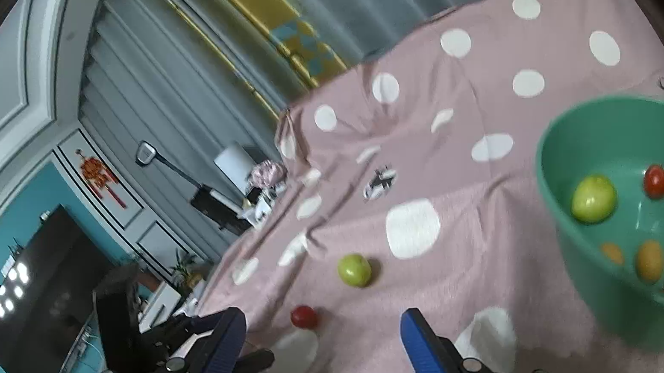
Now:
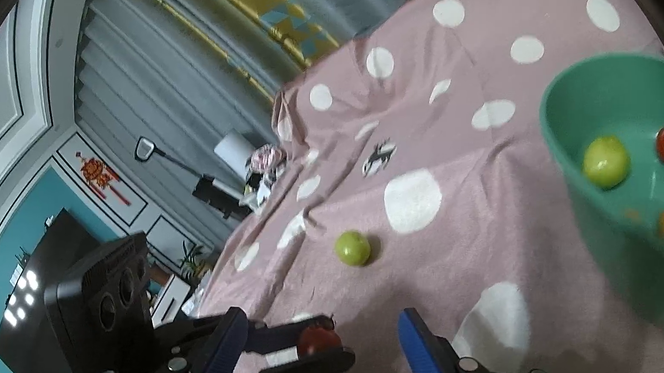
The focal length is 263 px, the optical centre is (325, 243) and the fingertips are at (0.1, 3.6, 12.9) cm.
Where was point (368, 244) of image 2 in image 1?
[369, 266]
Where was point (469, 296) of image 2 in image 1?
[463, 318]
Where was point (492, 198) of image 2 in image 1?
[487, 230]
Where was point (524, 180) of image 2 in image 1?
[517, 215]
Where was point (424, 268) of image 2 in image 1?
[421, 291]
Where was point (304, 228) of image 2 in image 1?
[306, 247]
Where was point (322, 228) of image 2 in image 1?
[324, 248]
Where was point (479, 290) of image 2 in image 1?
[472, 313]
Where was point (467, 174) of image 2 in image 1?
[465, 207]
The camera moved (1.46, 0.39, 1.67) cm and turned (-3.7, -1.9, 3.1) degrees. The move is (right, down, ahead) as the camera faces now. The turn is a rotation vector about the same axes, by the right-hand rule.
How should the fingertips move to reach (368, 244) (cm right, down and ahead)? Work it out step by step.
Same point in image 1: (369, 266)
Lens distortion: small
Corrected for the turn = (369, 266) rotated by (3.7, 1.9, -3.1) degrees = (379, 246)
Disparity in x = 379 - 368 = 11 px
Pixels from centre = 379 - 325 = 54 px
Depth = (focal length · move right - pixels from centre · move ahead) / disparity = (263 · 1.46 - 54 · 1.67) / 11 = (383.98 - 90.18) / 11 = 293.8 / 11 = 26.7 cm
Right of the camera = (x - centre x) · depth / focal length = (368 - 325) · 26.7 / 263 = 4.4 cm
Down from the camera = (y - centre y) · depth / focal length = (244 - 243) · 26.7 / 263 = 0.1 cm
From the fingertips = (right, down, depth) - fingertips = (4.4, 0.1, 26.7) - (0.1, 3.6, 12.9) = (4.3, -3.5, 13.8) cm
Is that point where the fingertips would close? no
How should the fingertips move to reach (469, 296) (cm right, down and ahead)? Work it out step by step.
Same point in image 1: (463, 318)
Lens distortion: too large to triangulate
Depth ≈ 15.2 cm
Right of the camera ≈ 9.5 cm
Down from the camera ≈ 3.5 cm
From the fingertips = (right, down, depth) - fingertips = (9.5, 3.5, 15.2) - (0.1, 3.6, 12.9) = (9.4, -0.1, 2.3) cm
Is that point where the fingertips would close? no
